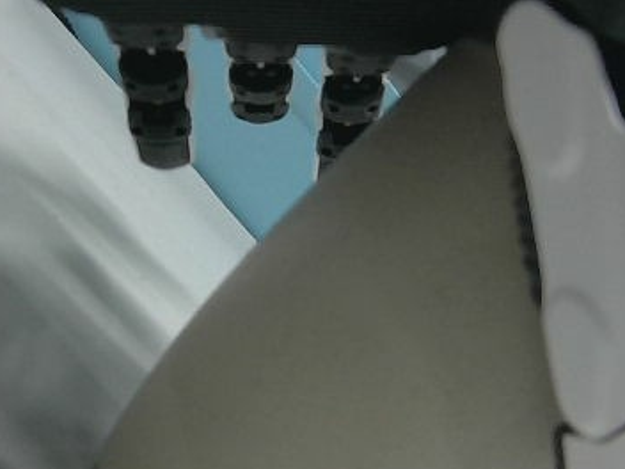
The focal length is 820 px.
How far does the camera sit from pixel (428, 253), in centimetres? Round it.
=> 11 centimetres
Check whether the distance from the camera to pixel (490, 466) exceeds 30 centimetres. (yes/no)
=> no
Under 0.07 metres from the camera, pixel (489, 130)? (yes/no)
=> no
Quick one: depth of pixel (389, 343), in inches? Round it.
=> 4 inches
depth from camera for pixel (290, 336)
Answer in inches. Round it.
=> 5 inches
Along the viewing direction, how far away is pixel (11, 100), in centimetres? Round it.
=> 28 centimetres
